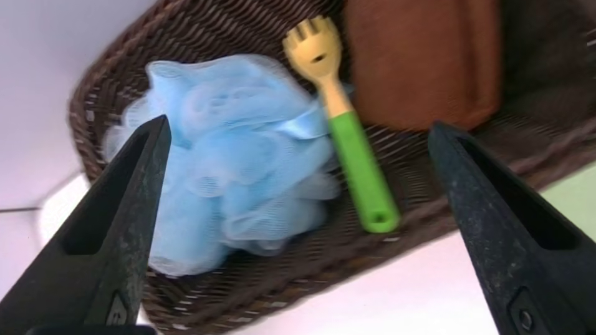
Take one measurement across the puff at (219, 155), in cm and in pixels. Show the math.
True span ≈ 11.8 cm
Opposite edges: (196, 63), (243, 250)
Span in the image = sqrt((243 - 196)^2 + (250 - 63)^2) = 193 px
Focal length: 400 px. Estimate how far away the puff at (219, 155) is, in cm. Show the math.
Distance from the camera = focal length * true span / span in the image = 400 * 11.8 / 193 = 24.5 cm
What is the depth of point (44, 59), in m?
0.278
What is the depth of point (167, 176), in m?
0.232
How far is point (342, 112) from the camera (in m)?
0.238
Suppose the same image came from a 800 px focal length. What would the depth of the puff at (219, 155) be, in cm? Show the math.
Distance from the camera = focal length * true span / span in the image = 800 * 11.8 / 193 = 48.9 cm
